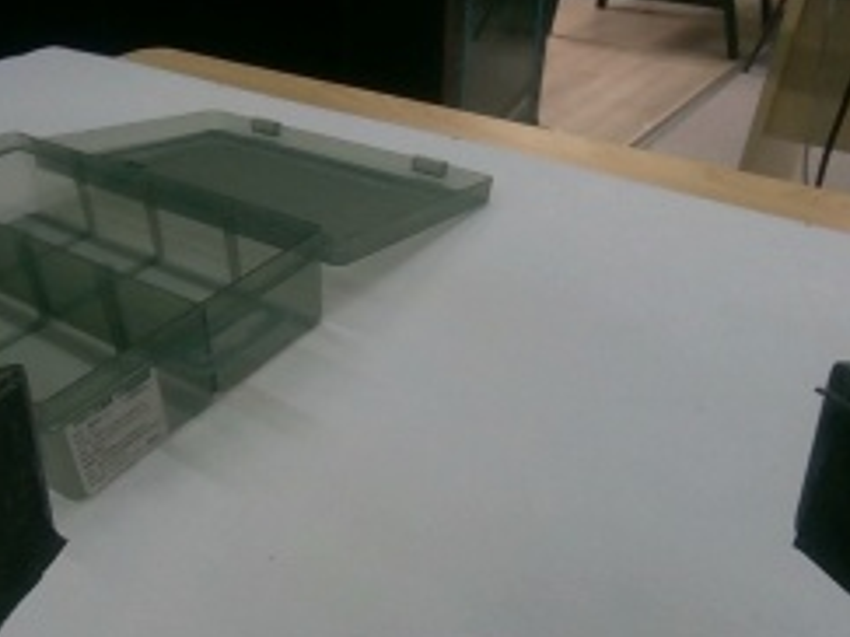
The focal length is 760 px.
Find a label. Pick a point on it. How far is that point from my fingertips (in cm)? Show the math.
Where the fingertips would meet: at (426, 449), depth ≈ 11.2 cm
Label: at (113, 435), depth ≈ 23.4 cm
Ahead = object depth - fingertip depth = 23.4 - 11.2 = 12.2 cm
Right of the fingertips ≈ -8.7 cm
Down from the fingertips ≈ 0.3 cm
Total distance = sqrt(ahead^2 + right^2 + down^2) = sqrt(12.2^2 + (-8.7)^2 + 0.3^2) = 15.0 cm
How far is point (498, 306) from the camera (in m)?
0.320
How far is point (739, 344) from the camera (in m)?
0.292
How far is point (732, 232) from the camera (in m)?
0.364
